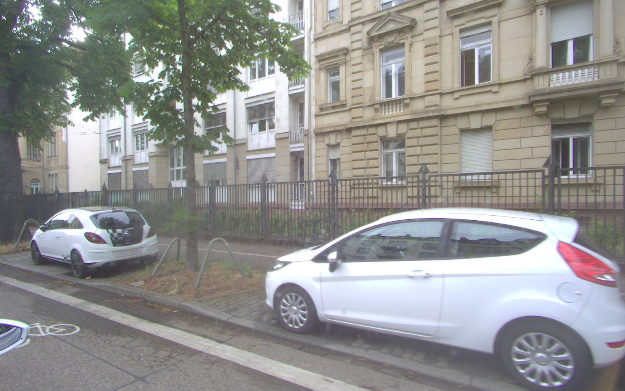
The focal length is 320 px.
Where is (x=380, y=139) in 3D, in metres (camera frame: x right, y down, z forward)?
(3.04, -2.68, 14.46)

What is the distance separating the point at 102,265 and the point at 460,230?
23.6 feet

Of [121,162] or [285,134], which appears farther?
[121,162]

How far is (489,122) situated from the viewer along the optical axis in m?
12.3

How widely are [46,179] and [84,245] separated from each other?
36.0 m

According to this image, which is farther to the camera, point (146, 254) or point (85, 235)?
point (146, 254)

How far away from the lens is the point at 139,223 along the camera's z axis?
7621 mm

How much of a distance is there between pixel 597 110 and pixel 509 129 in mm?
2501

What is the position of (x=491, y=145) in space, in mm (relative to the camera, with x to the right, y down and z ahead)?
(6942, -2083, 12419)

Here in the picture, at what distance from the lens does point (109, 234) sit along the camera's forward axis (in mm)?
7085

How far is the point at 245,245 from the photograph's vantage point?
34.1 feet

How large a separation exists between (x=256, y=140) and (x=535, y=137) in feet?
44.1

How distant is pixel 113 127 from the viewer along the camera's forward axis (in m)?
27.0

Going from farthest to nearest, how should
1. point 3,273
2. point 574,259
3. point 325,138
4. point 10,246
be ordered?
point 325,138 → point 10,246 → point 3,273 → point 574,259

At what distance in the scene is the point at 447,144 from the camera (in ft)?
42.9

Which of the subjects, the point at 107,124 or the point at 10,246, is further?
the point at 107,124

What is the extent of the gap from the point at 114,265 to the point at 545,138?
14.1 m

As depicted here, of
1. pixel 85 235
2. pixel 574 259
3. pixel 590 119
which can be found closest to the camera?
pixel 574 259

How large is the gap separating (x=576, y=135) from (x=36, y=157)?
154ft

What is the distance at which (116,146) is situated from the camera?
88.0 ft

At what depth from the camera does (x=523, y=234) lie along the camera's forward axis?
289 centimetres

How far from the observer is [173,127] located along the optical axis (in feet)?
20.0

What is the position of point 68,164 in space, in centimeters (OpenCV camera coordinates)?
(-2438, -352, 3183)
